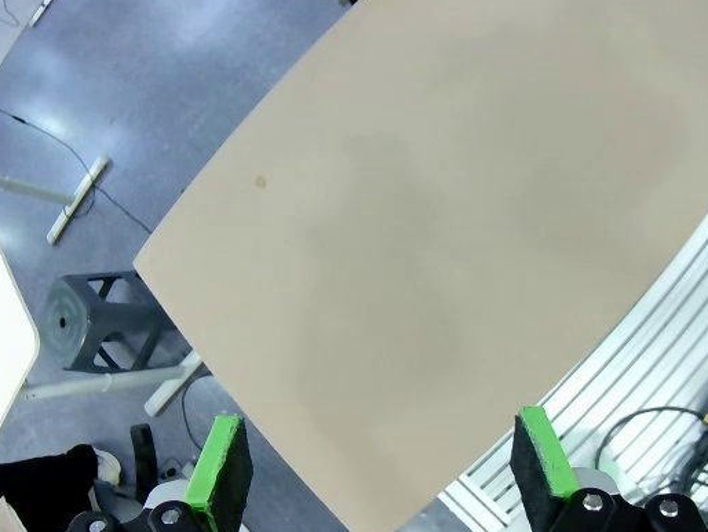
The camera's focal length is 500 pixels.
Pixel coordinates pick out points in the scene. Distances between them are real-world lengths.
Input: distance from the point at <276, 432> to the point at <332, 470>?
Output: Approx. 3.9 inches
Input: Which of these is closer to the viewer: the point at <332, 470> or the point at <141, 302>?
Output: The point at <332, 470>
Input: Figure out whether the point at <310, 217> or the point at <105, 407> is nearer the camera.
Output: The point at <310, 217>
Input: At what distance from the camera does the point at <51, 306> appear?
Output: Approx. 59.5 inches
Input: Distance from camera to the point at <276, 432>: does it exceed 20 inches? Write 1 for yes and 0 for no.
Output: 1
